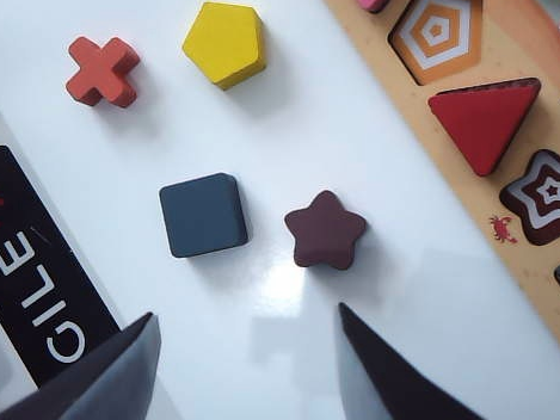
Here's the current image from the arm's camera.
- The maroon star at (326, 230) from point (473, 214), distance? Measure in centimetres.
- approx 6.0cm
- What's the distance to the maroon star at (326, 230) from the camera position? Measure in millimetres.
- Approximately 230mm.
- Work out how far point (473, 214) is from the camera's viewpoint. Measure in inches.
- The camera is 8.8in from point (473, 214).
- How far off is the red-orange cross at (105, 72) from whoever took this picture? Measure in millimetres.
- 255mm or so.
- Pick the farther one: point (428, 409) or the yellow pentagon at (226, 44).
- I think the yellow pentagon at (226, 44).
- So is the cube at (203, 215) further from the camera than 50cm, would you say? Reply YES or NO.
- NO.
